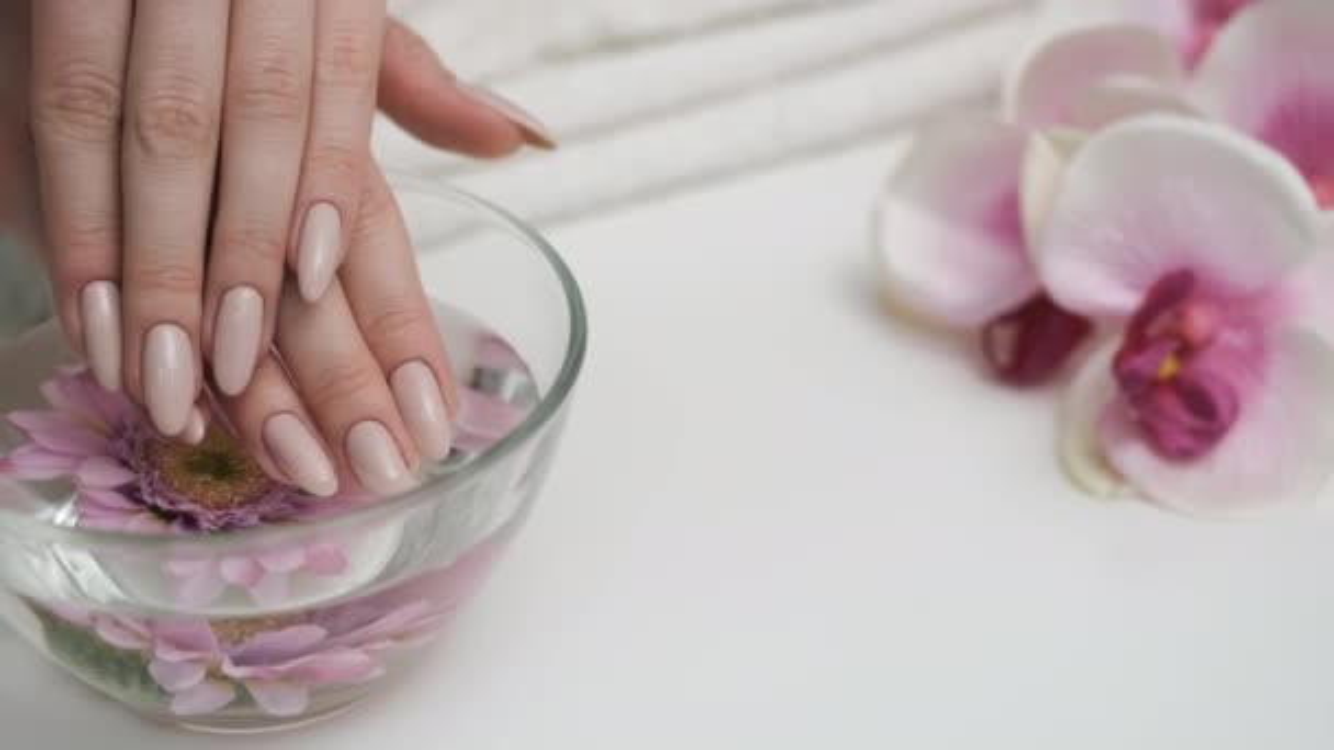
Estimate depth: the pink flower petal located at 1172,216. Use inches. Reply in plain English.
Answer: The distance between the lens and the pink flower petal located at 1172,216 is 16.8 in.
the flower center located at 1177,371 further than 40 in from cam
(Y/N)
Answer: N
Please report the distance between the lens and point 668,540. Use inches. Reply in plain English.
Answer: From the viewpoint of this photo, point 668,540 is 16.5 in away.
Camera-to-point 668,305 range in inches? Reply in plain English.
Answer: In camera coordinates, point 668,305 has a depth of 18.8 in.
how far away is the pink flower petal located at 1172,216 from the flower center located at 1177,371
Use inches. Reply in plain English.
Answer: Straight-line distance, the flower center located at 1177,371 to the pink flower petal located at 1172,216: 1.1 in.
